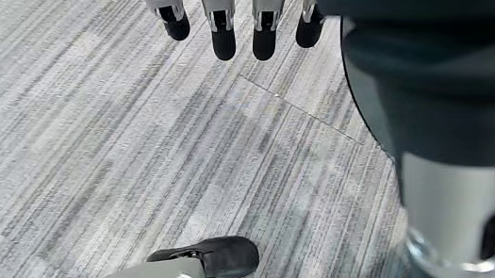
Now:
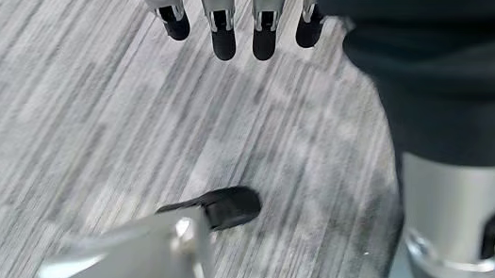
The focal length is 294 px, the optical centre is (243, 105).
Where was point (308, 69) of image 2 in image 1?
[313, 122]
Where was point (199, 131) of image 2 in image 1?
[202, 175]
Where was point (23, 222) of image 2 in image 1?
[15, 255]
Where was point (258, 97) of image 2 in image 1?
[263, 145]
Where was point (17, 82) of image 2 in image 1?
[36, 114]
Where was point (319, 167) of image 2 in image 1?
[320, 222]
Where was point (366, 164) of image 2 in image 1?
[369, 223]
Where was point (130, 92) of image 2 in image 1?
[140, 132]
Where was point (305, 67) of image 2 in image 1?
[310, 120]
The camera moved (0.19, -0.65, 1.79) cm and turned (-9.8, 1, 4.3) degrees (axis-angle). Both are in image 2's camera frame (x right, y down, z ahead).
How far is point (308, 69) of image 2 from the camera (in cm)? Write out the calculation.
In image 1: (313, 122)
Lens distortion: small
With the camera's turn undone = (313, 122) rotated by (9.8, -1, -4.3) degrees = (307, 66)
Shift in y = 66 − 69 = -3 px, too small to triangulate
Depth by eye ≈ 58.3 cm
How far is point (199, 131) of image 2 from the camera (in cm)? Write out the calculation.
In image 1: (202, 175)
Lens distortion: small
With the camera's turn undone = (202, 175) rotated by (9.8, -1, -4.3) degrees = (201, 127)
Shift in y = 127 − 131 = -4 px, too small to triangulate
Depth by eye ≈ 52.0 cm
